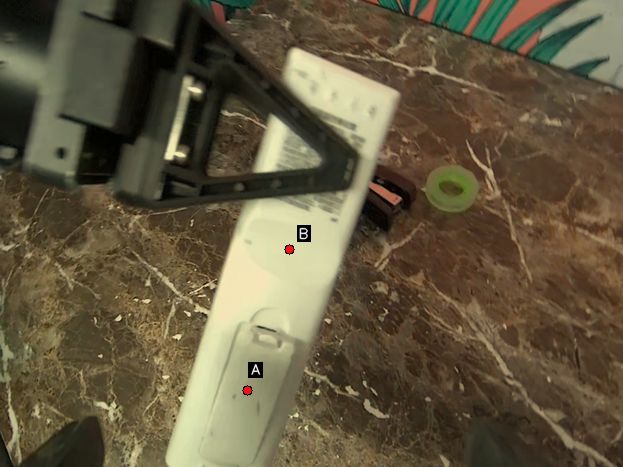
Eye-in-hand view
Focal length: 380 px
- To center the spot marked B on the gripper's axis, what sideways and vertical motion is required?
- 0.5cm to the right, 0.6cm up
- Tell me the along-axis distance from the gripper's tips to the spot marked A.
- 5.5cm
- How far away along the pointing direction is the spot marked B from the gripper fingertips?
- 7.8cm
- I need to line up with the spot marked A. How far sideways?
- 1.3cm to the left
